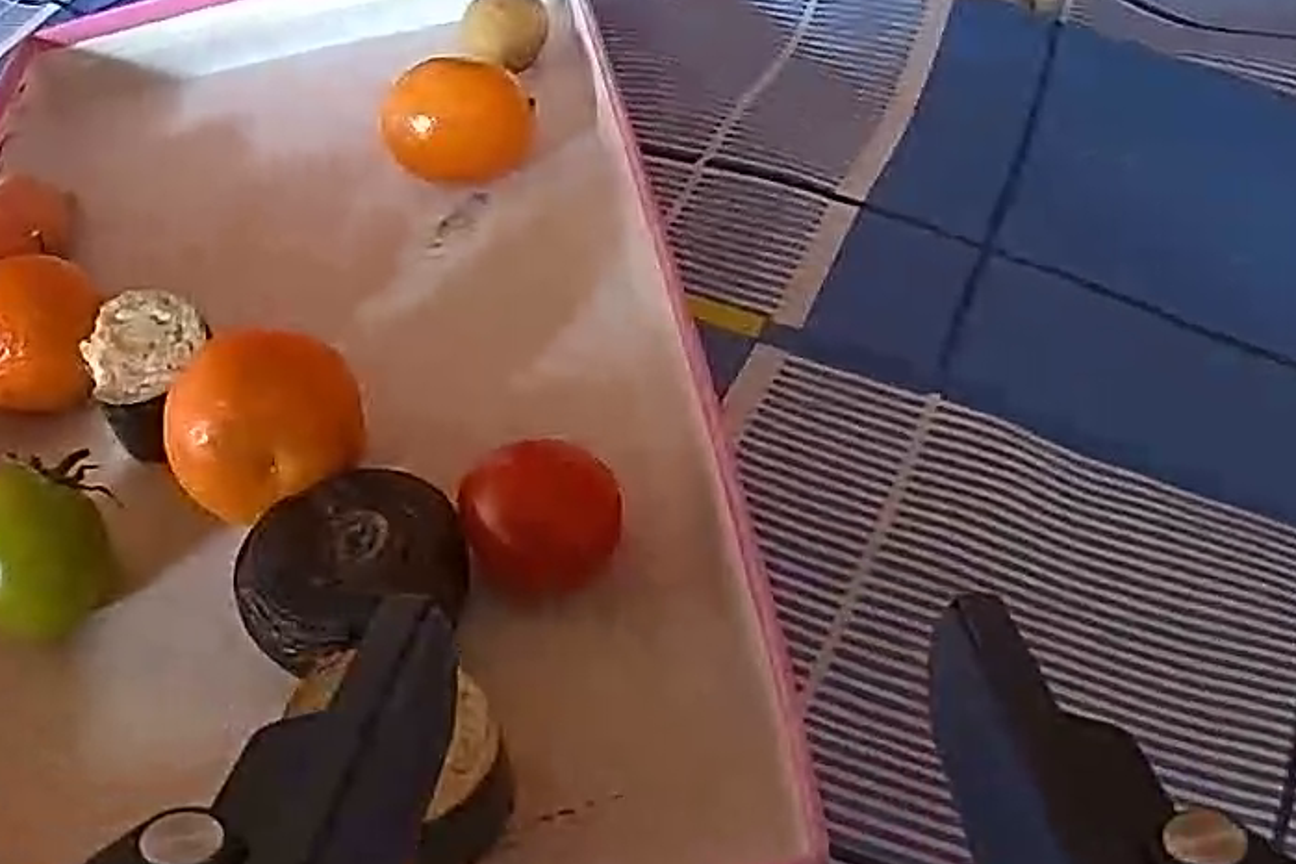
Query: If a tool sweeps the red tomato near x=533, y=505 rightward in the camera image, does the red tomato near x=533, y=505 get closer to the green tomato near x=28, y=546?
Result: no
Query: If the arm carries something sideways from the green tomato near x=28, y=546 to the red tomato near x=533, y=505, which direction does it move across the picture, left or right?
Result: right
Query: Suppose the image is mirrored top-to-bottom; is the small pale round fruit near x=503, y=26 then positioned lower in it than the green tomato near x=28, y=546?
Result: yes
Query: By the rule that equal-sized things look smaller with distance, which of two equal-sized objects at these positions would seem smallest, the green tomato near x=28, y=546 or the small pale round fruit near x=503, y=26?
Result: the small pale round fruit
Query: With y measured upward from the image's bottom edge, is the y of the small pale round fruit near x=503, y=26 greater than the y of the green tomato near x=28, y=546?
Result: yes
